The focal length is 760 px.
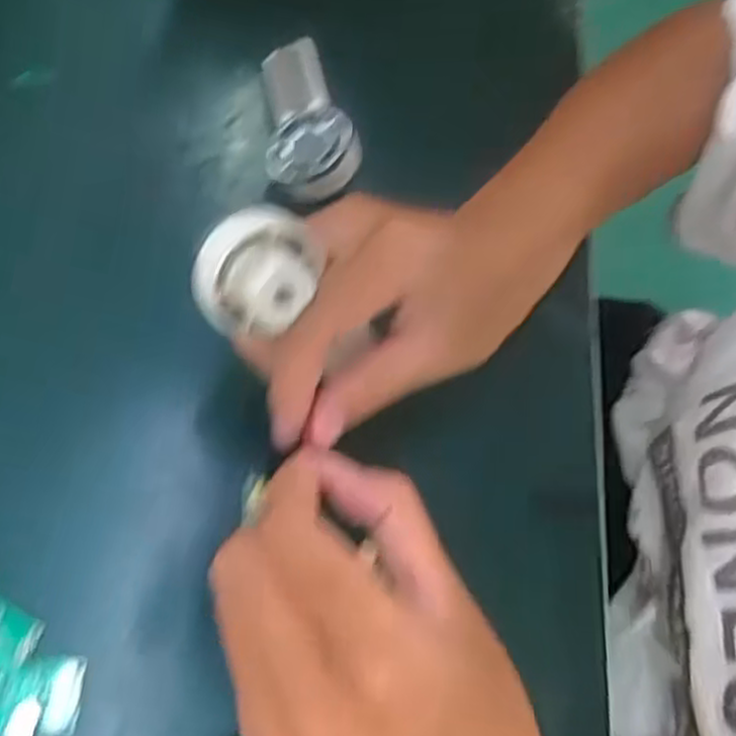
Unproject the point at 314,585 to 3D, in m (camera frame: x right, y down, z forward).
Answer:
(-0.015, 0.055, 0.204)

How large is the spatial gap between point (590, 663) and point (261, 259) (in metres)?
0.224

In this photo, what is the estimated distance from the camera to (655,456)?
383 millimetres

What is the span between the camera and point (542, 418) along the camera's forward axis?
0.368 meters

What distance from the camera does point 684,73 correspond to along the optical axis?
380 mm

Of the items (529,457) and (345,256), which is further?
(529,457)

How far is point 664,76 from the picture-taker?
0.384 m

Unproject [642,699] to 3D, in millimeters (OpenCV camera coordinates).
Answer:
(126, 153, 408)

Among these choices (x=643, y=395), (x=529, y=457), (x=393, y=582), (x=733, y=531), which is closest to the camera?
(x=393, y=582)

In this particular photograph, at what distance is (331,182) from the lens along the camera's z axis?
1.125 feet

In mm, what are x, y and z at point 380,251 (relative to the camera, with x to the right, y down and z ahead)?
(3, -38, 246)

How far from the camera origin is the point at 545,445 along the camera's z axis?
0.366 m

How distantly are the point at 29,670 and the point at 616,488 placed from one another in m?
0.298

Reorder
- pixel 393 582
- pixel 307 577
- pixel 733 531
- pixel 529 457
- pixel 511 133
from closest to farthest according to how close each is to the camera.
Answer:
pixel 307 577
pixel 393 582
pixel 733 531
pixel 529 457
pixel 511 133

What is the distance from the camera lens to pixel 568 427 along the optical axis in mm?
368

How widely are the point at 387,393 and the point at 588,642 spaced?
0.154 m

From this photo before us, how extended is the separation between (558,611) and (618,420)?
0.137 m

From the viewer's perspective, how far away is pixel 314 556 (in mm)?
209

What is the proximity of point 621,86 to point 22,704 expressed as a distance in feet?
1.240

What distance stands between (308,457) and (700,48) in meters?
0.294

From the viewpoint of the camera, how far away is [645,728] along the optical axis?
0.404 meters

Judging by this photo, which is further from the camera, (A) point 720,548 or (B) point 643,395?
(B) point 643,395

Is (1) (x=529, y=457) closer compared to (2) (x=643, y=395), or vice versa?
(1) (x=529, y=457)
